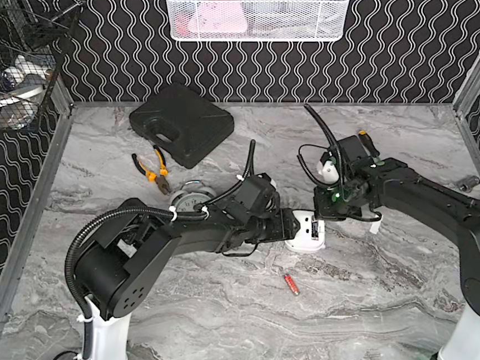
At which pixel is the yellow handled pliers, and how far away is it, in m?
(161, 180), 1.055 m
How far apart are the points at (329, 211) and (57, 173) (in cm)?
70.5
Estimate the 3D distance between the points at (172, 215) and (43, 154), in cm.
74.4
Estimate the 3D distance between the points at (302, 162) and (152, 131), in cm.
48.2
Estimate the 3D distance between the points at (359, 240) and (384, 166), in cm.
31.1
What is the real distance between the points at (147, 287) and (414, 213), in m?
0.393
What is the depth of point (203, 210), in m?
0.659
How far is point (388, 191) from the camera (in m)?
0.651
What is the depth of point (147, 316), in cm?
85.5
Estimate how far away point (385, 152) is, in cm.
111.9
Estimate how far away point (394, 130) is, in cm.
117.5
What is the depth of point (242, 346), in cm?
82.0
